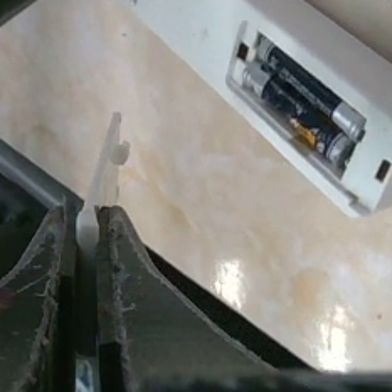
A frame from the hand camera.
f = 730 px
I want to know how far the point at (x=268, y=165) is from the camera. I need it in cm.
Answer: 25.8
Camera distance of the point at (x=243, y=184) in cm?
Answer: 27.4
Depth-wise, which is further back, the point at (x=279, y=355) or the point at (x=79, y=228)?
Answer: point at (x=279, y=355)
Tell me the distance from the viewpoint to the point at (x=295, y=231). I need it in cm.
Answer: 25.6
